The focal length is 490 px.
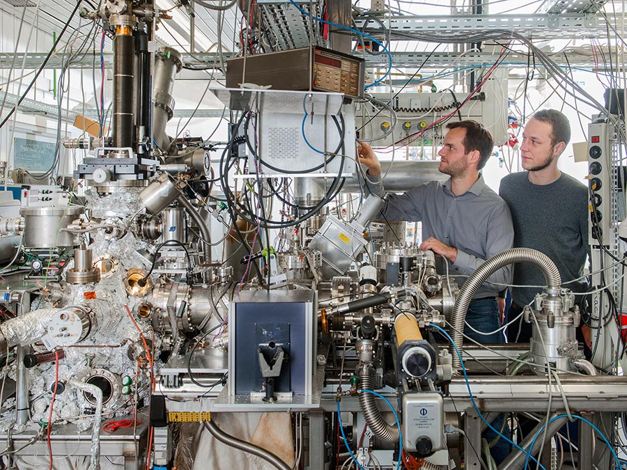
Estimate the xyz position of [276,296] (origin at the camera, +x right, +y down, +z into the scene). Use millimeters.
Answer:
(-110, 185, 1470)

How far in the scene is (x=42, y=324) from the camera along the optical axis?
58.8 inches

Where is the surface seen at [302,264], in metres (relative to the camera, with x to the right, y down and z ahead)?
(-0.06, 0.14, 2.35)

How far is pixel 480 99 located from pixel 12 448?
3.02 m

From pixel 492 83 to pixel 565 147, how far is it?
2.98 ft

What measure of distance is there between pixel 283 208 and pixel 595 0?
1.96m

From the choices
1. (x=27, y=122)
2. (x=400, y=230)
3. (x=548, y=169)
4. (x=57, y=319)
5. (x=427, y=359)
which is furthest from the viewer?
(x=27, y=122)

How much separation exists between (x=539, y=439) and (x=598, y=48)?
1.77 meters

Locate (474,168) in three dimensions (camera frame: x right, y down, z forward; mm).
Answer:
(801, -332, 2422)

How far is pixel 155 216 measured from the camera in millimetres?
1948

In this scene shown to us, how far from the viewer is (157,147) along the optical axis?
84.4 inches

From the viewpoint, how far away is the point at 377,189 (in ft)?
7.97

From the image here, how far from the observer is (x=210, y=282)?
1912 mm

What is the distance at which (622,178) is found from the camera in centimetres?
183

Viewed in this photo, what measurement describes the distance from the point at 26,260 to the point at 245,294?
218cm

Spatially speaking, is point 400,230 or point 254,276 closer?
point 254,276

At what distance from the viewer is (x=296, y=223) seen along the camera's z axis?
1654 mm

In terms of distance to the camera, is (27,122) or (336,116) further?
(27,122)

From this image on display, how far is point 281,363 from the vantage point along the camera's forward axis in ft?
4.41

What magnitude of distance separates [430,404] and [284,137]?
3.45ft

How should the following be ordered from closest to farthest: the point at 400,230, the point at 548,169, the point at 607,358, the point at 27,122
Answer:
the point at 607,358
the point at 548,169
the point at 400,230
the point at 27,122

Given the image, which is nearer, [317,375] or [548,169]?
[317,375]

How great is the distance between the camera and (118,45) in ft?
6.38
